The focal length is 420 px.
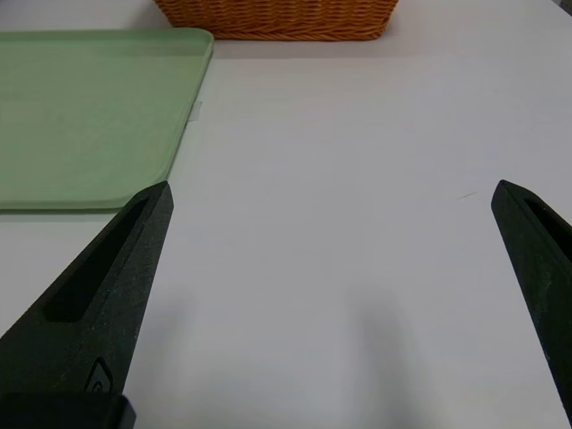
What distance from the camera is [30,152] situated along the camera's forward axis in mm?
311

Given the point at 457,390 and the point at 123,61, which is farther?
the point at 123,61

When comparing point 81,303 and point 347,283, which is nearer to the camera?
point 81,303

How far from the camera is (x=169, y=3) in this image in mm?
414

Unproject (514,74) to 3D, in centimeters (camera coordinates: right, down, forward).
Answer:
(20.9, -12.8, 37.6)

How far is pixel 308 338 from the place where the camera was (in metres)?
0.20

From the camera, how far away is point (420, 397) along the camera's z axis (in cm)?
17.7

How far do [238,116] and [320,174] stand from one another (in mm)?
97

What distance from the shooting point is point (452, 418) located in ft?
0.56

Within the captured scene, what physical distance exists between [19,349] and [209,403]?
12.7 centimetres

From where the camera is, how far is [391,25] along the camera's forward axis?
18.18 inches

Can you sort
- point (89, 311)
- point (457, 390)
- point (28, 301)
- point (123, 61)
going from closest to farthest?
point (89, 311)
point (457, 390)
point (28, 301)
point (123, 61)

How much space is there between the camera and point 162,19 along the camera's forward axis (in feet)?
1.63

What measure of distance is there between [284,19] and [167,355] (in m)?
0.35

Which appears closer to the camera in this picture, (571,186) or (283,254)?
(283,254)

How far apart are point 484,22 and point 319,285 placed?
15.87 inches

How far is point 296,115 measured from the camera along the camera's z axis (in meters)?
0.34

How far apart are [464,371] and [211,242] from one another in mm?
147

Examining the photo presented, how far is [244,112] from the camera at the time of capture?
0.34 metres

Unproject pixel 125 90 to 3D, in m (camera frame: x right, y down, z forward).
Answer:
(-0.141, -0.110, 0.371)

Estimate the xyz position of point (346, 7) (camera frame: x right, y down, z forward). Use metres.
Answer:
(0.059, -0.200, 0.402)

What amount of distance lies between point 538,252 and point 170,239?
19.8cm

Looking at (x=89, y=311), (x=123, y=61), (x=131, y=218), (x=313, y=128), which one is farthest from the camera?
(x=123, y=61)
